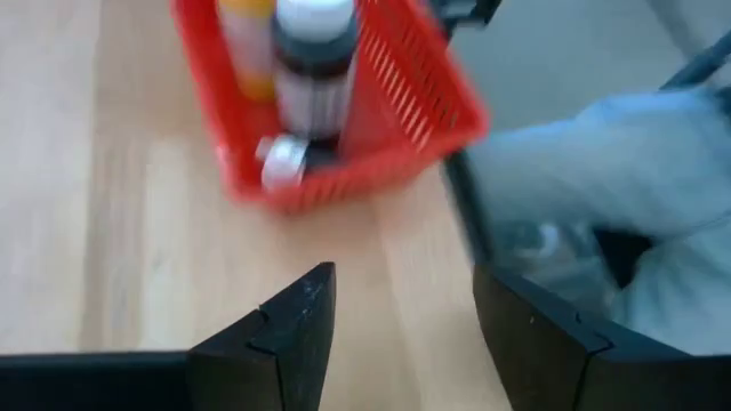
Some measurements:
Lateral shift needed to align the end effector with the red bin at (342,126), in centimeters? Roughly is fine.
Estimate: 2 centimeters to the left.
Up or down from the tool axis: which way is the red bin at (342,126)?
Move the gripper up.
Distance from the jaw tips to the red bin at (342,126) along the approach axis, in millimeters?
Something like 88 millimeters.
